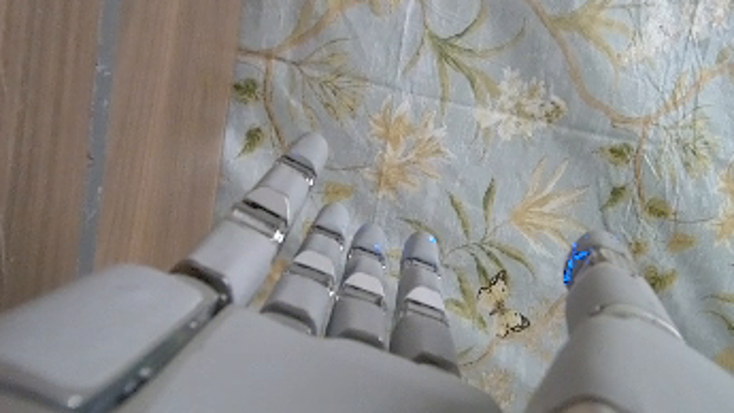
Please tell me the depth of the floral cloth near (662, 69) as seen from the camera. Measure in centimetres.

~53.2 centimetres

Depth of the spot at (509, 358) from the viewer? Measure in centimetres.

~59.3 centimetres

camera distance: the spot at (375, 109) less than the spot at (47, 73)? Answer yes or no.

No

